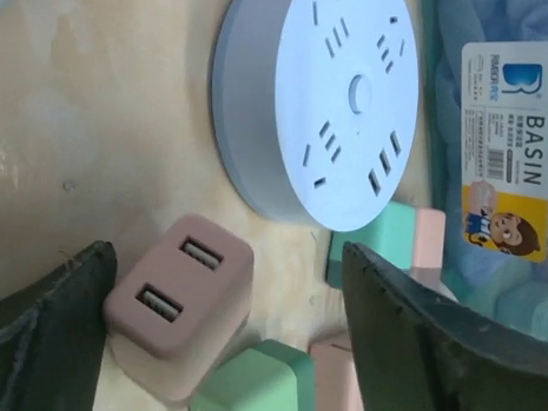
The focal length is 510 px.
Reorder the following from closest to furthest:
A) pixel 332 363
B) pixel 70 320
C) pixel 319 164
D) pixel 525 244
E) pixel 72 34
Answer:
pixel 70 320 < pixel 72 34 < pixel 319 164 < pixel 332 363 < pixel 525 244

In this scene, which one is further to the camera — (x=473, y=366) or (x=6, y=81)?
(x=6, y=81)

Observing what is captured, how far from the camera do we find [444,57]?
299mm

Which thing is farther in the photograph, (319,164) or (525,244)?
(525,244)

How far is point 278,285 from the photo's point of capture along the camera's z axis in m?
0.22

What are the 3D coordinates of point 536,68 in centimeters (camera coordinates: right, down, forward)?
(12.8, -6.7, 25.8)

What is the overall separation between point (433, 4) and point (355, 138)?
145 mm

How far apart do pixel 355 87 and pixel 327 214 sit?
49 mm

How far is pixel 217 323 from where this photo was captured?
0.13 metres

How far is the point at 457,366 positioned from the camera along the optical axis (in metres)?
0.08

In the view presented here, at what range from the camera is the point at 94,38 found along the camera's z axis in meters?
0.14

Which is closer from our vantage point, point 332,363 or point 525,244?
point 332,363

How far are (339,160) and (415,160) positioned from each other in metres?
0.13

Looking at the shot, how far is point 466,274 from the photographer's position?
35.1cm

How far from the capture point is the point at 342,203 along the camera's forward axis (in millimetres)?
198

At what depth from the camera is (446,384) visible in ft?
0.26

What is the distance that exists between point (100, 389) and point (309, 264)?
112 millimetres

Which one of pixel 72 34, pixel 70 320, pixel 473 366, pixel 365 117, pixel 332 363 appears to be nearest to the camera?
pixel 473 366

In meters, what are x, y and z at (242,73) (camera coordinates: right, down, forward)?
(-0.011, -0.043, 0.165)

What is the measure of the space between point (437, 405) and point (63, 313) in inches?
2.74

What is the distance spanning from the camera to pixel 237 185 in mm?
187

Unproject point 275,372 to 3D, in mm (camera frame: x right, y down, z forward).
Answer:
(0, 61, 188)

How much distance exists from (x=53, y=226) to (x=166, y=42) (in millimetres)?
68
